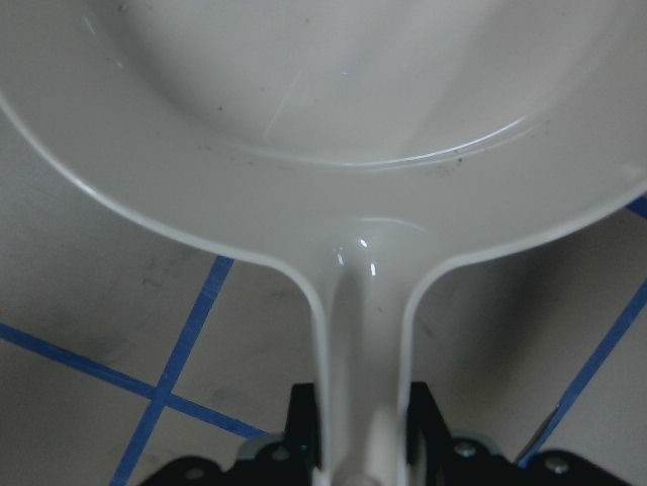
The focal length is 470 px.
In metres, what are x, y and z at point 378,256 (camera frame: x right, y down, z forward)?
(0.017, 0.004, 0.145)

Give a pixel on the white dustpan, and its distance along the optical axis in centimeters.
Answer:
(334, 80), 16.8 centimeters

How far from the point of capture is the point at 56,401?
0.29 meters

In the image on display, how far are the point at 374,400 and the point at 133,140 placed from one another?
108 millimetres

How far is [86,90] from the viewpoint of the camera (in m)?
0.14

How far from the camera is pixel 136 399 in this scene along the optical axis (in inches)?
11.51

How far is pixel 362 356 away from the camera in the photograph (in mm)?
140

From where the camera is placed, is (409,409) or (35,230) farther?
(35,230)

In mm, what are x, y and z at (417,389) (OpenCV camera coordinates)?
(29, 46, 150)

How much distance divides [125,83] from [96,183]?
0.157ft

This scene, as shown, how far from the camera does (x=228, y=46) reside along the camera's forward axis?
164mm

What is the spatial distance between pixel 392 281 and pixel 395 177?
0.143 ft

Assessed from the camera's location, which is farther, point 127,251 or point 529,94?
point 127,251

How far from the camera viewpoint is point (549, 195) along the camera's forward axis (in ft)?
0.45

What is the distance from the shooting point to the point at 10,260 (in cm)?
26.5

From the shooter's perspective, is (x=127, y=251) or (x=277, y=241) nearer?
(x=277, y=241)

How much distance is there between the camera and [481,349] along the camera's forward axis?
29.0 cm

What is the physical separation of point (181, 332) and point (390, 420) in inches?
6.94
